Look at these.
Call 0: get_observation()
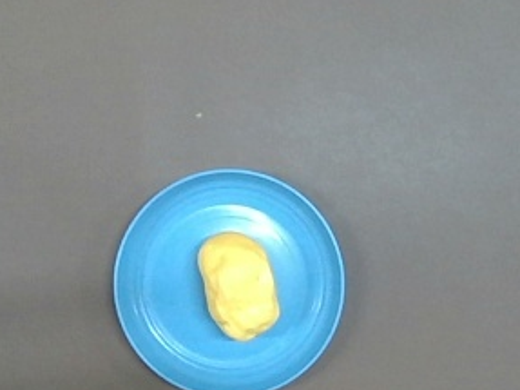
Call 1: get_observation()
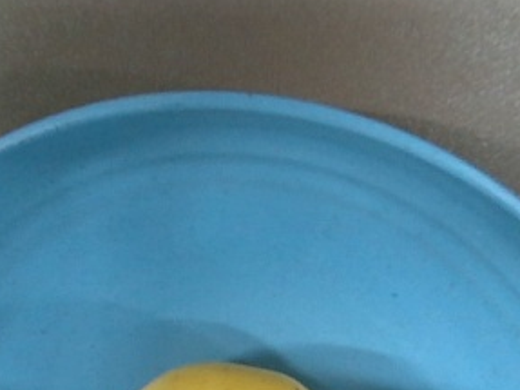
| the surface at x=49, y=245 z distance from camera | 166 millimeters |
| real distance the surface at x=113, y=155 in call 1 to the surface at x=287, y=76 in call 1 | 42 millimeters |
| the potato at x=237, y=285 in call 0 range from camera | 568 millimeters |
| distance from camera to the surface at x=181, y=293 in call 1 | 167 millimeters |
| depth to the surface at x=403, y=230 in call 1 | 156 millimeters |
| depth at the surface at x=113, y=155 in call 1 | 156 millimeters |
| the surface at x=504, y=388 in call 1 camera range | 159 millimeters |
